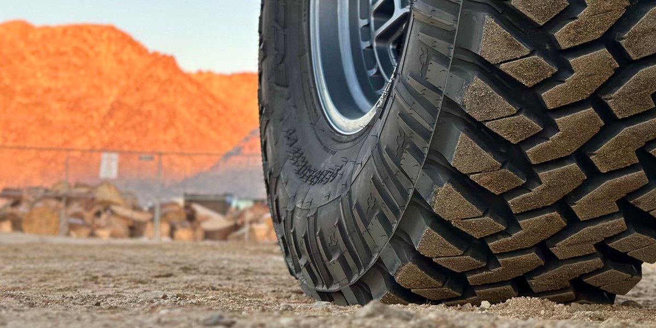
What's larger, the mud-covered tread block at 549,188 or the small rock at 381,311? Return JSON.
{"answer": "mud-covered tread block"}
How wide does the hand have to open to take the mud-covered tread block at 549,188, in meters? A rough figure will do. Return JSON.
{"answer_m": 0.03}
